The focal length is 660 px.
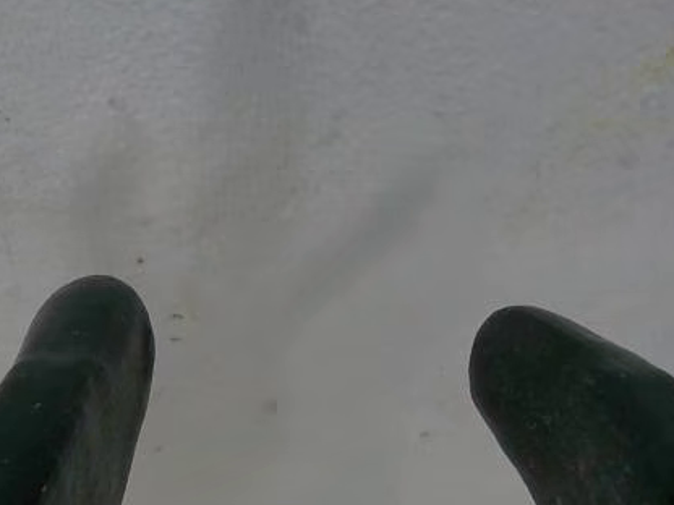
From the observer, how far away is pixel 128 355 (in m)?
0.087

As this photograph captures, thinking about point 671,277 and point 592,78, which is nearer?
point 592,78

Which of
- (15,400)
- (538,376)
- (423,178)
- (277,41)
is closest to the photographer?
(15,400)

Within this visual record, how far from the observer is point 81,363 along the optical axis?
7.3 centimetres

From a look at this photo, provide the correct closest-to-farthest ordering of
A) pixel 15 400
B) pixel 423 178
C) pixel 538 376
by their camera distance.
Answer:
pixel 15 400 → pixel 538 376 → pixel 423 178

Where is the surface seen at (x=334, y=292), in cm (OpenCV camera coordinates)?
(-0.2, 2.0, 31.8)

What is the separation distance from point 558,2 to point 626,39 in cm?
2.9

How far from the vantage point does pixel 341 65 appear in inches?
9.43

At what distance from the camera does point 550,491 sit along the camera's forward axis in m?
0.084

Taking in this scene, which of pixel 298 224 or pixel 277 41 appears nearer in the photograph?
pixel 277 41

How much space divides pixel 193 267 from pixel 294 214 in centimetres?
5.9

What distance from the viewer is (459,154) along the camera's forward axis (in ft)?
0.874

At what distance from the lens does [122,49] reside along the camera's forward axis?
0.233 m

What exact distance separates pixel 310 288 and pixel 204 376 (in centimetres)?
9.5

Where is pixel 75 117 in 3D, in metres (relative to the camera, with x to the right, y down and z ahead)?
(-0.101, -0.052, 0.251)

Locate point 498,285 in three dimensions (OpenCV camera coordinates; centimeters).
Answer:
(7.5, 1.6, 31.5)

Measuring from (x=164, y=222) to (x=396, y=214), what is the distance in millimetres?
101

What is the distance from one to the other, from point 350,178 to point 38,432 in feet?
0.721

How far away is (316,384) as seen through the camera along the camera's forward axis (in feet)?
1.215

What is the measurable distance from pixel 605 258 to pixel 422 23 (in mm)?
142

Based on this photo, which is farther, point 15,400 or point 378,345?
point 378,345

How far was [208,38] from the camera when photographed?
231 millimetres

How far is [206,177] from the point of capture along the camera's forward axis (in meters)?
0.271
